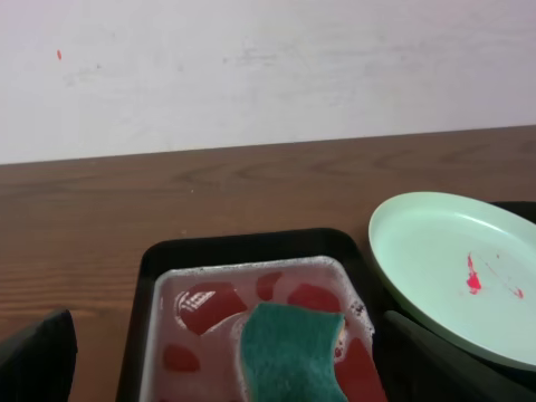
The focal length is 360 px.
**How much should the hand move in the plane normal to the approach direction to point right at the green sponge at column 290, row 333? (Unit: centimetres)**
Right 4.5cm / down 11.9cm

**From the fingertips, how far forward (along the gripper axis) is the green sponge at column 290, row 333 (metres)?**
0.113m

